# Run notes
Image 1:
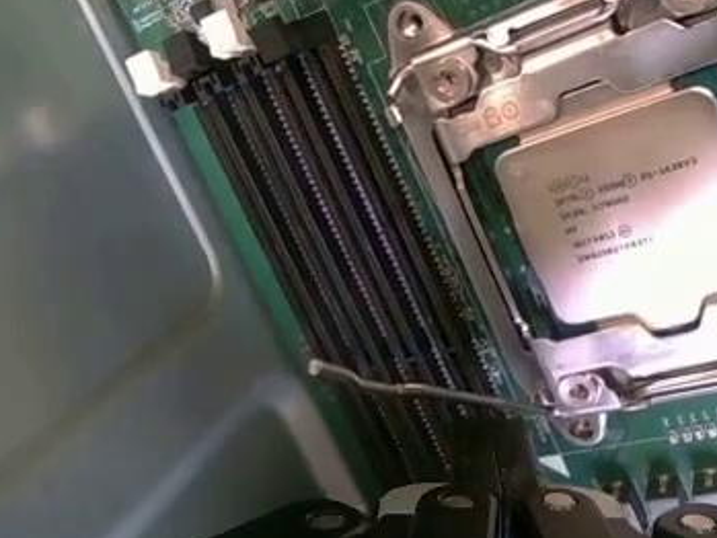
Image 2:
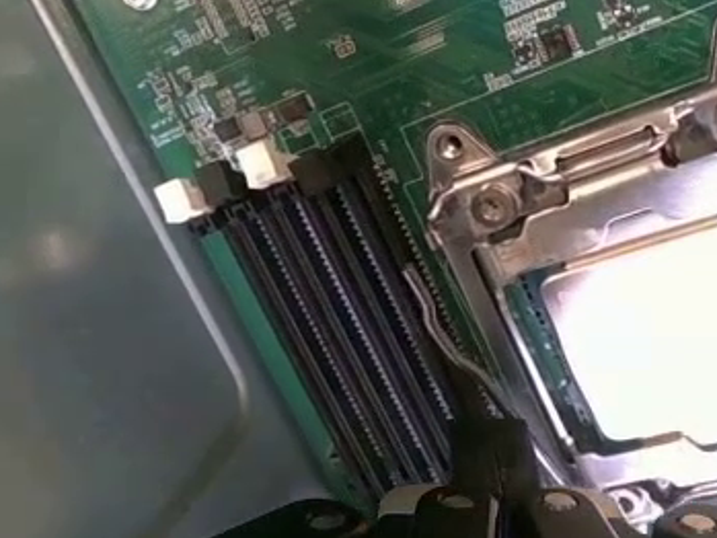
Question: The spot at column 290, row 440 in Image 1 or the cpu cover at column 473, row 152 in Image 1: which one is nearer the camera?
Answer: Should be the cpu cover at column 473, row 152 in Image 1.

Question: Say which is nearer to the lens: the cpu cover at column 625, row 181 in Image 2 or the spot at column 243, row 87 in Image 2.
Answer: The cpu cover at column 625, row 181 in Image 2 sits closer.

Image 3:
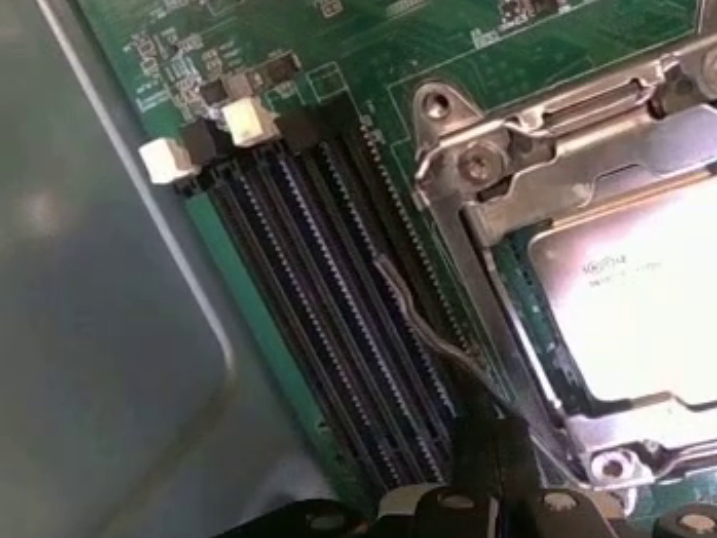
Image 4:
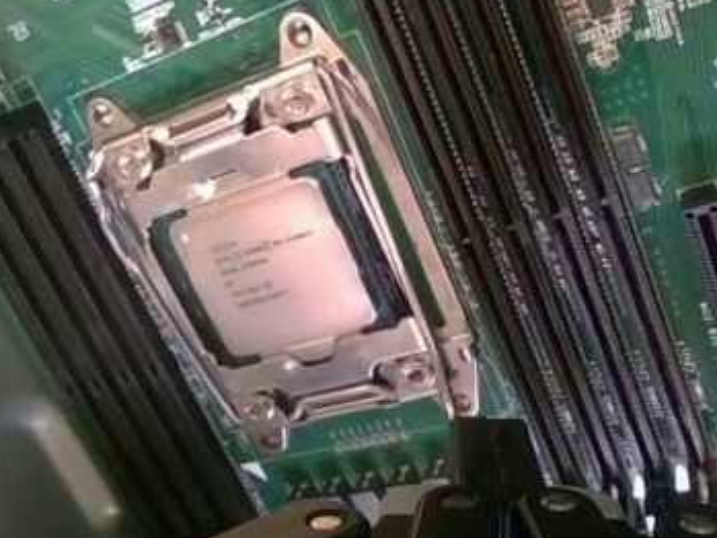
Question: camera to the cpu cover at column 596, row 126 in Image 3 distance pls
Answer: That's 13.8 cm.

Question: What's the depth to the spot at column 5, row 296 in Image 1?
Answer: Its depth is about 14.5 cm.

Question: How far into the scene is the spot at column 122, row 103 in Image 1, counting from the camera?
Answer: Estimated at 17.8 cm.

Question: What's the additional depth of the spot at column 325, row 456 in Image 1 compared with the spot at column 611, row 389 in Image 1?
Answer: Looks like 4.4 cm.

